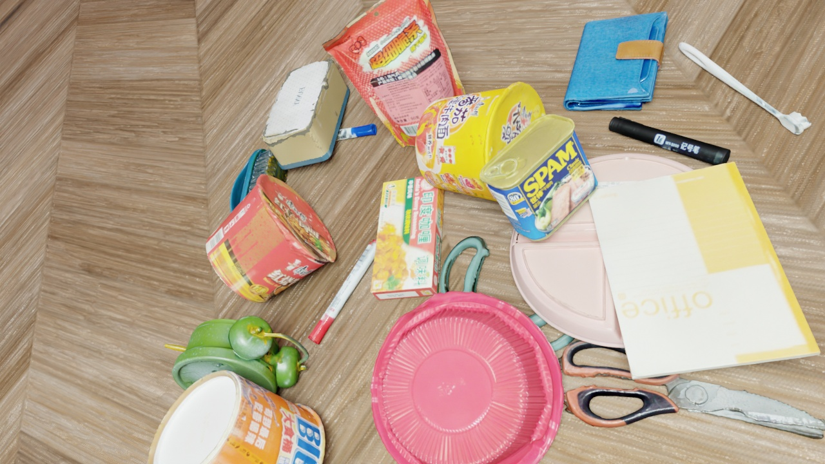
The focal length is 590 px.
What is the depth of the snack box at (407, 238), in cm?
71.9
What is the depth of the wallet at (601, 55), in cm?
72.0
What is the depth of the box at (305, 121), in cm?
85.4
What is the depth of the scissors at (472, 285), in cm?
63.7
